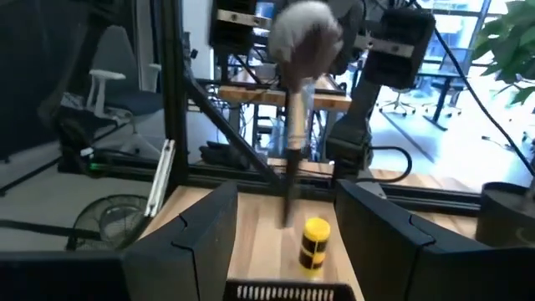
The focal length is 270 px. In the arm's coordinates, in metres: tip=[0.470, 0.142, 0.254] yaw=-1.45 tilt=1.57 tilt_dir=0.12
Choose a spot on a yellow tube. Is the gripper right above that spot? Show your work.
Yellow tube: at (315, 242)
Where the gripper would land: below the picture
Offset right in the picture ≈ 0.053 m
Offset up in the picture ≈ 0.183 m
Picture right, in the arm's axes = (cos(yaw), sin(yaw)) = (cos(-1.45), sin(-1.45)) = (0.121, -0.993)
Picture up, in the arm's axes = (-sin(yaw), cos(yaw)) = (0.993, 0.121)
Move = offset right × picture right + offset up × picture up = 0.053 × (0.121, -0.993) + 0.183 × (0.993, 0.121) = (0.188, -0.030) m
New position = tip + move = (0.470, 0.142) + (0.188, -0.030) = (0.658, 0.112) m
Distance to move = √(0.188² + (-0.030)²) = 0.190 m
Lined up (within 0.02 m)? 0.190 ≥ 0.02, so no
